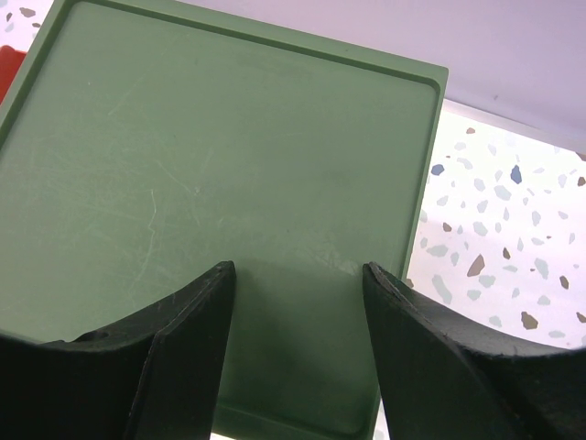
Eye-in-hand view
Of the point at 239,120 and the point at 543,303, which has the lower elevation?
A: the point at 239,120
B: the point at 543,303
B
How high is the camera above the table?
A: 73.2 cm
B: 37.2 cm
B
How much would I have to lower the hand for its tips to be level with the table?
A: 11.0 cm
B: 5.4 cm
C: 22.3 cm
C
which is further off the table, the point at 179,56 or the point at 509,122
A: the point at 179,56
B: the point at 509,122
A
